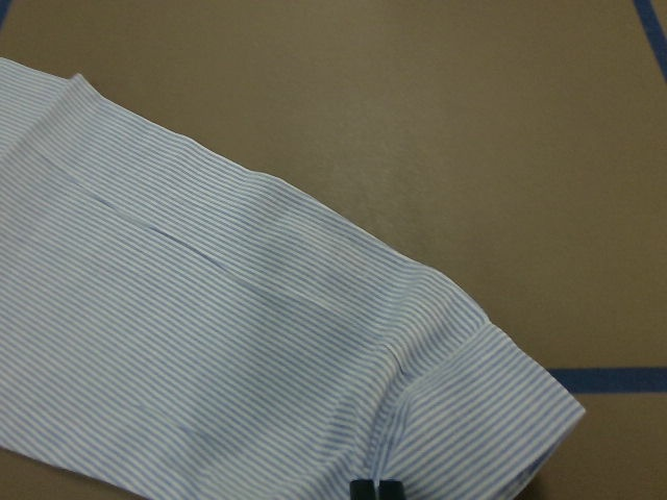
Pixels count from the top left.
Along the viewing direction, how far away is the surface at (130, 130)? Answer: around 25.9 cm
Along the viewing direction, how far away is the surface at (326, 359)? Answer: around 20.0 cm
Along the viewing direction, how far away is the surface at (435, 402)? Answer: around 17.0 cm
Along the viewing direction, how far away is the surface at (339, 121)? Answer: around 25.3 cm
